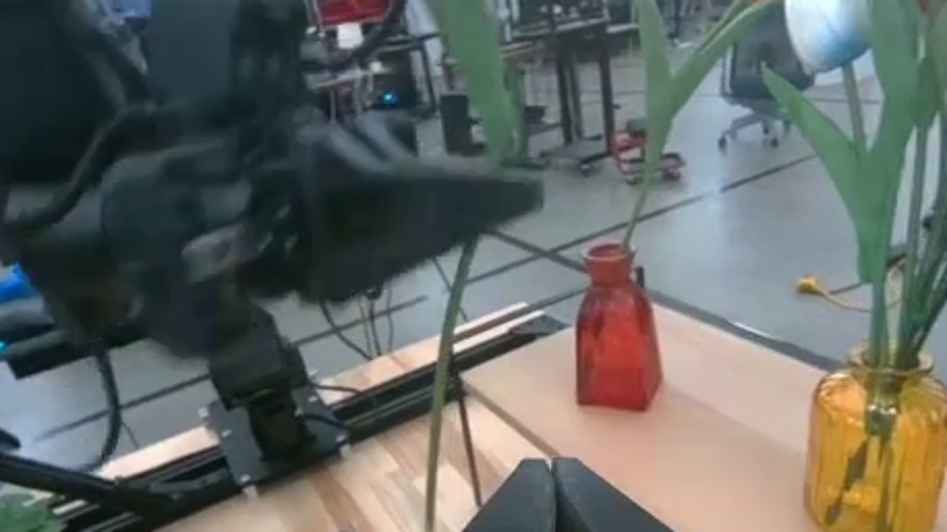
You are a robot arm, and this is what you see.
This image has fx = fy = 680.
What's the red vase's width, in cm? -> 5.3 centimeters
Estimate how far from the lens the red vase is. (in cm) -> 46.9 centimeters
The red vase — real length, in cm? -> 11.4 centimeters
